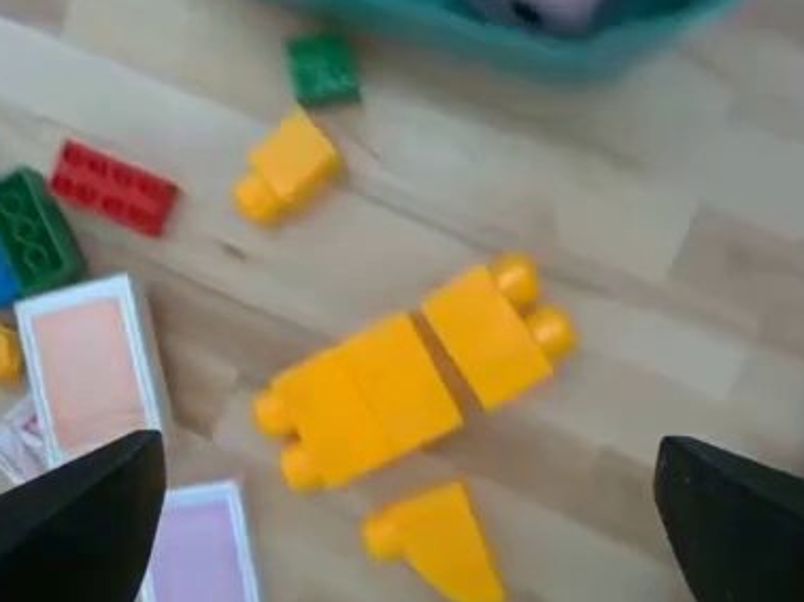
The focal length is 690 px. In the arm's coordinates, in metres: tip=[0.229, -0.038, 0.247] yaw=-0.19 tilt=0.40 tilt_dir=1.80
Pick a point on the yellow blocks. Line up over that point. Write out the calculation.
Yellow blocks: at (403, 394)
Spot straight below the gripper: (453, 380)
Offset right in the image ≈ -0.024 m
Offset up in the image ≈ -0.007 m
Image right, in the arm's axes = (cos(yaw), sin(yaw)) = (cos(-0.19), sin(-0.19)) = (0.982, -0.189)
Image up, in the arm's axes = (-sin(yaw), cos(yaw)) = (0.189, 0.982)
Move = offset right · image right + offset up · image up = -0.024 · (0.982, -0.189) + (-0.007) · (0.189, 0.982) = (-0.025, -0.002) m
Goal = tip + move = (0.229, -0.038) + (-0.025, -0.002) = (0.204, -0.040) m
Distance to move = √((-0.025)² + (-0.002)²) = 0.025 m
Already lined up (within 0.02 m)? 0.025 ≥ 0.02, so no
